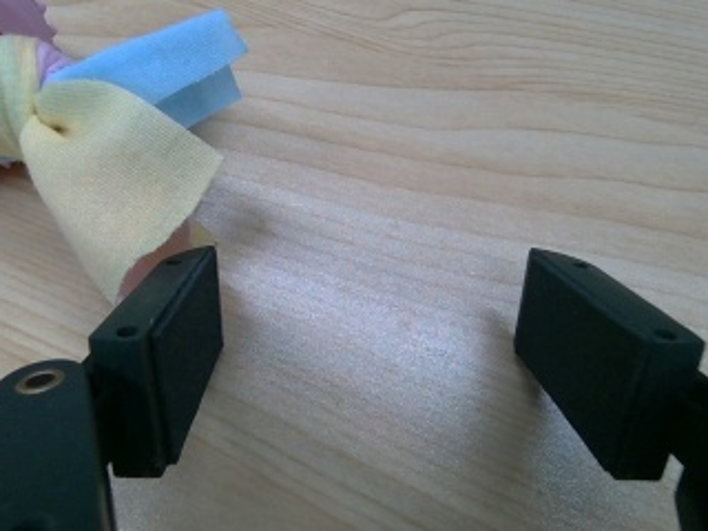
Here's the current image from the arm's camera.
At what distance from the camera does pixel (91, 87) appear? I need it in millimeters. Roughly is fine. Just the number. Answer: 83
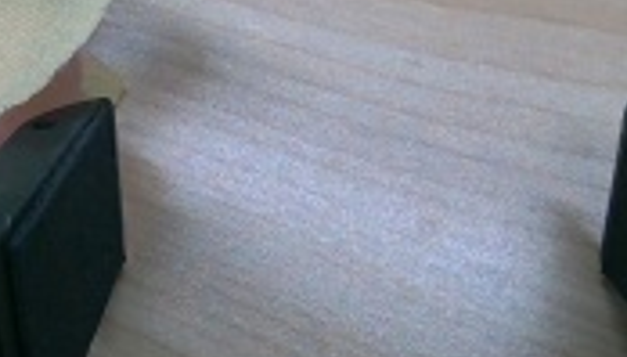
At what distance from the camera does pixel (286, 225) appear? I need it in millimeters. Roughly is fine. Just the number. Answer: 108
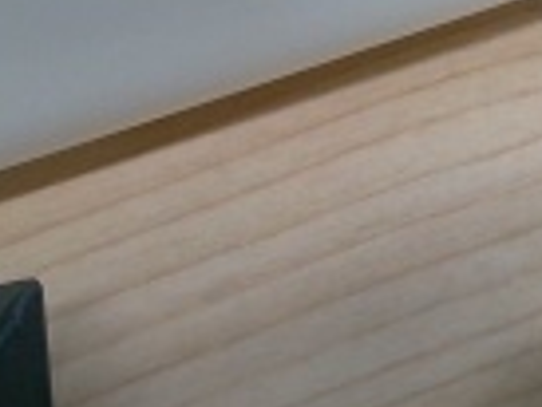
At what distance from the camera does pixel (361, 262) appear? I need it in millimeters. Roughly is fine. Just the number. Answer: 119
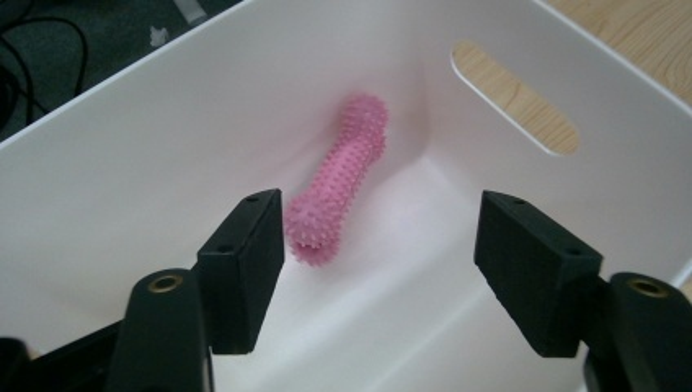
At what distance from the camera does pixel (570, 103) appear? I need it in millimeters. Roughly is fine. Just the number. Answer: 156
